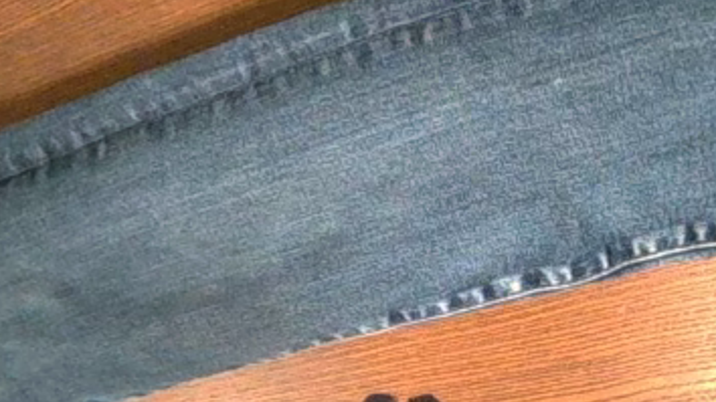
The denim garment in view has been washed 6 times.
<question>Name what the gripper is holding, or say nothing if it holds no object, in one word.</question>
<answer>Nothing</answer>
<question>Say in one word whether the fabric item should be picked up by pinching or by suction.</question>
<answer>Pinching</answer>
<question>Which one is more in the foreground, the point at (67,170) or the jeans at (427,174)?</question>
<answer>It's the jeans at (427,174).</answer>
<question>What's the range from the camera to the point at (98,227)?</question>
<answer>Close to 12.5 inches.</answer>
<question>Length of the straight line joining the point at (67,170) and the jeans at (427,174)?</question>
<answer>Roughly 6.9 inches in a straight line.</answer>
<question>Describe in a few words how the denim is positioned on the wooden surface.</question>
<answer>Lying flat</answer>
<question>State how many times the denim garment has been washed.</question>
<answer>6 times</answer>
